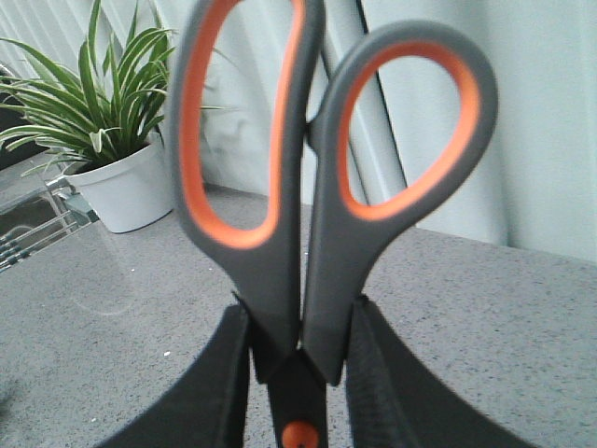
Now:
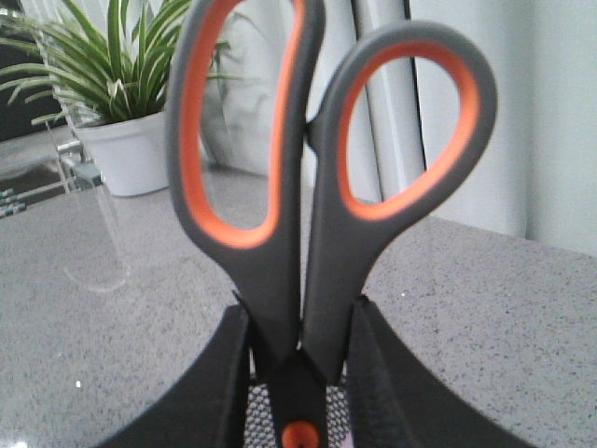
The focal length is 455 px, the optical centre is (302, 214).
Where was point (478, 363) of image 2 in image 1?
[474, 388]
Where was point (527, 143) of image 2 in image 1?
[499, 157]
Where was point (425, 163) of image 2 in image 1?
[407, 179]
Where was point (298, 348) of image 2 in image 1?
moved
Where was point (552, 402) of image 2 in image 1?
[542, 422]
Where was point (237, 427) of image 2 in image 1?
on the gripper
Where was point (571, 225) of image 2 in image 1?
[548, 229]
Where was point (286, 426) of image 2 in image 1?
moved
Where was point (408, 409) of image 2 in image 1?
on the gripper
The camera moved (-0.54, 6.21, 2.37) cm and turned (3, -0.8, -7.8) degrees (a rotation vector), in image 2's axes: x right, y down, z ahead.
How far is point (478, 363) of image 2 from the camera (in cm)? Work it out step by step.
Match in image 1: (474, 388)
Lens distortion: small
Corrected for the turn = (474, 388) rotated by (-3, 0.8, 7.8) degrees = (458, 440)
Shift in y = 440 - 363 = 77 px
Pixels from centre = 440 - 214 = 226 px
Depth = (focal length * move down - pixels from centre * move ahead) / shift = (455 * 6.21 - 226 * 2.37) / 77 = (2825.55 - 535.62) / 77 = 2289.93 / 77 = 29.7 cm
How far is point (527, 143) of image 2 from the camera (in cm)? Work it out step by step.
Match in image 1: (499, 157)
Lens distortion: small
Corrected for the turn = (499, 157) rotated by (-3, 0.8, 7.8) degrees = (510, 208)
Shift in y = 208 - 143 = 65 px
Pixels from centre = 208 - 214 = -6 px
Depth = (focal length * move down - pixels from centre * move ahead) / shift = (455 * 6.21 - (-6) * 2.37) / 65 = (2825.55 - (-14.22)) / 65 = 2839.77 / 65 = 43.7 cm
